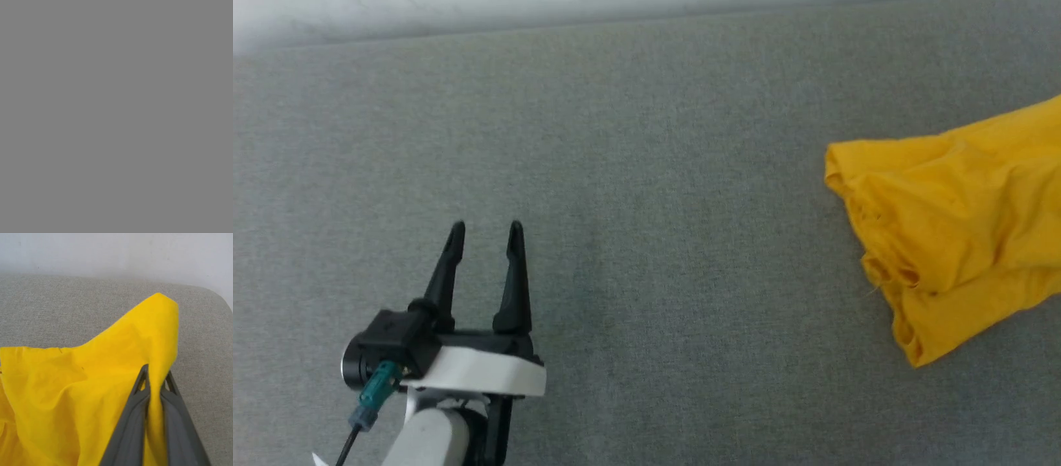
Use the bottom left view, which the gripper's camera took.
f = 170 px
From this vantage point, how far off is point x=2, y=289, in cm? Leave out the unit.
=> 32.6
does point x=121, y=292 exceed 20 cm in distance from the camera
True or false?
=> True
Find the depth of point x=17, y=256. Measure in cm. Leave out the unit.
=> 43.9
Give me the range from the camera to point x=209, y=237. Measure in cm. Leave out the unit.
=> 31.7
